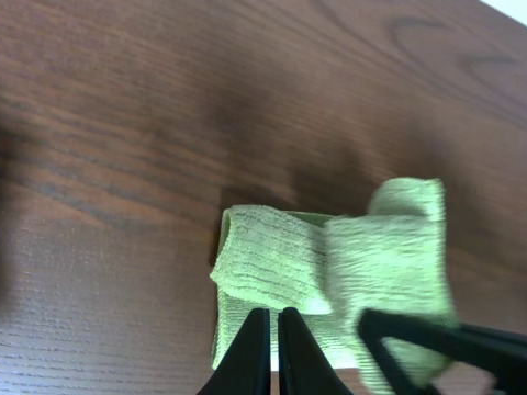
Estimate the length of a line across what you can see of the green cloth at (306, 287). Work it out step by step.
Real size ≈ 13.2 cm
Opposite edges: (218, 290), (446, 284)
Size in pixels = √((446 − 218)² + (290 − 284)²) = 228 px
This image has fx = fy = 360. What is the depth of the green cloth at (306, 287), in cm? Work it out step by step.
Distance = focal length × real size ÷ size in pixels = 360 × 13.2 ÷ 228 = 20.8 cm
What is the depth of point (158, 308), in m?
0.230
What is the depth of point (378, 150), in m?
0.325
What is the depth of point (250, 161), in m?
0.274
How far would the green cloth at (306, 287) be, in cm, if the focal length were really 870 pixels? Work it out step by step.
Distance = focal length × real size ÷ size in pixels = 870 × 13.2 ÷ 228 = 50.4 cm
